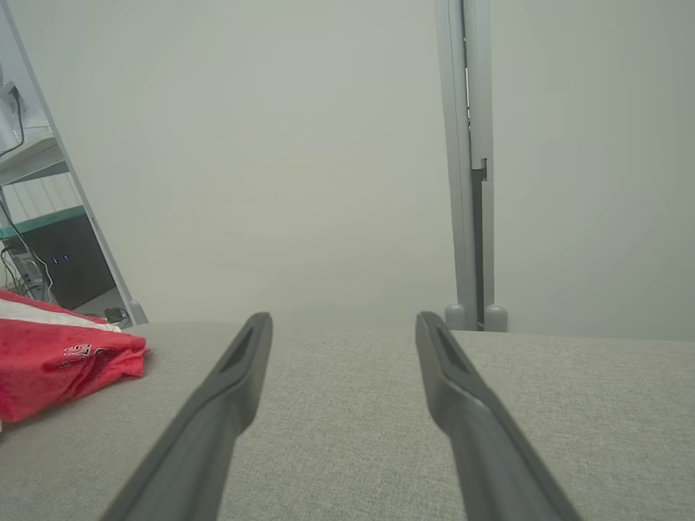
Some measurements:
Is it point 654,159 or point 552,342 that's farther from the camera?
point 654,159
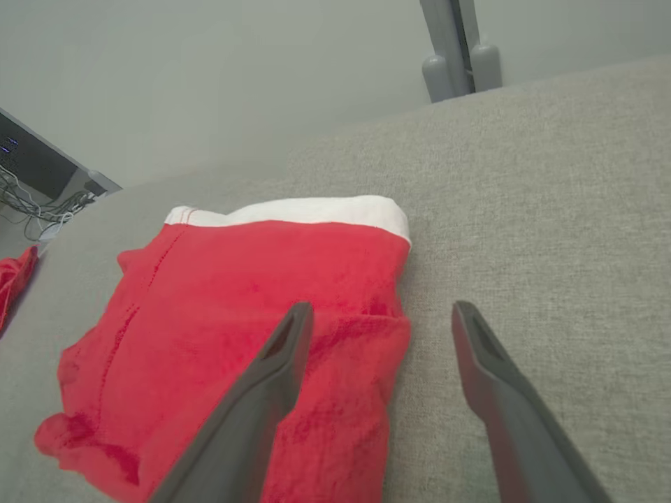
Is it point 347,64 or point 545,433 that's farther from the camera?
point 347,64
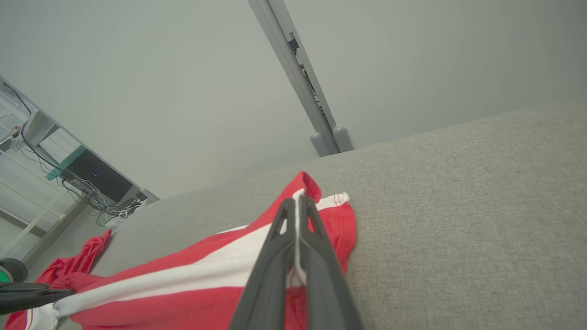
Is it point 51,194 or point 271,52 that's farther from the camera?
point 51,194
